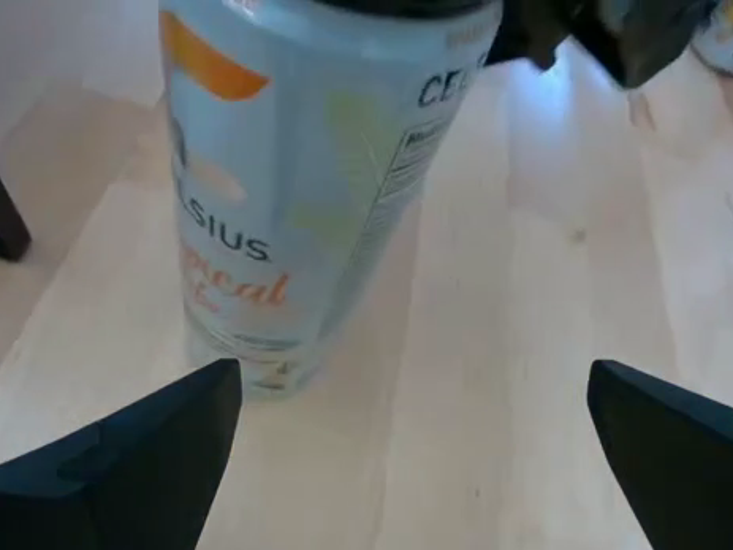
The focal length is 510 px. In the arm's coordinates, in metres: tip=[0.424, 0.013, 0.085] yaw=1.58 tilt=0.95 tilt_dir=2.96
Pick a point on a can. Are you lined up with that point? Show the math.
Can: pixel (298, 189)
Spot straight below the gripper: (328, 479)
Error right in the picture: about -0.031 m
Error up in the picture: about 0.021 m
Picture right, in the arm's axes = (cos(yaw), sin(yaw)) = (cos(1.58), sin(1.58)) = (-0.009, 1.000)
Picture up, in the arm's axes = (-sin(yaw), cos(yaw)) = (-1.000, -0.009)
Move = error right * picture right + error up * picture up = -0.031 * (-0.009, 1.000) + 0.021 * (-1.000, -0.009) = (-0.021, -0.031) m
Goal = tip + move = (0.424, 0.013) + (-0.021, -0.031) = (0.403, -0.018) m
Distance to move = sqrt((-0.021)^2 + (-0.031)^2) = 0.037 m
Lined up (within 0.02 m)? 0.037 >= 0.02, so no
